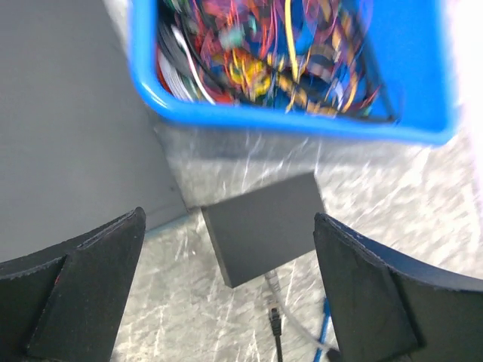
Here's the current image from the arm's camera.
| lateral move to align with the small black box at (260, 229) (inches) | right: 1 |
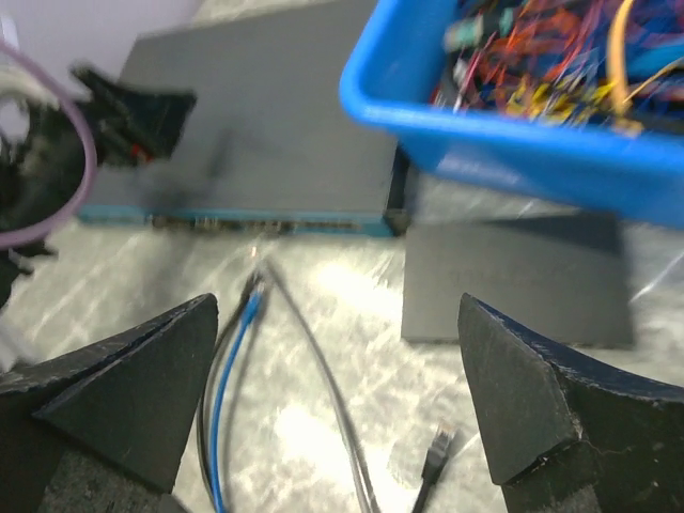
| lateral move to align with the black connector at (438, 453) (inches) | right: 3 |
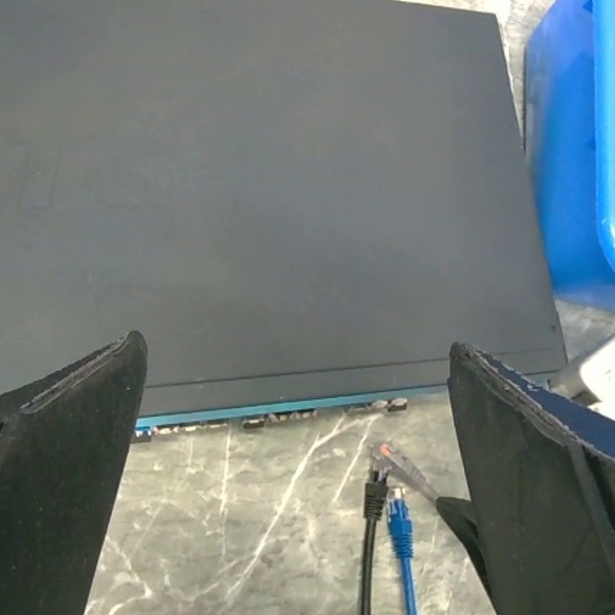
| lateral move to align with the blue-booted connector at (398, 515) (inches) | right: 2 |
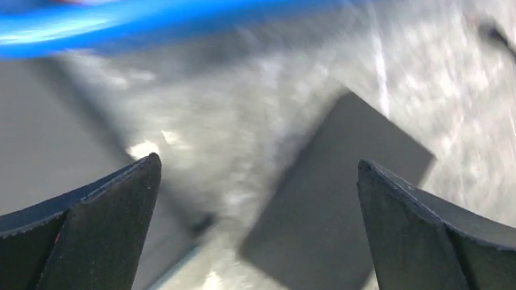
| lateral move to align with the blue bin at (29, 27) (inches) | left: 4 |
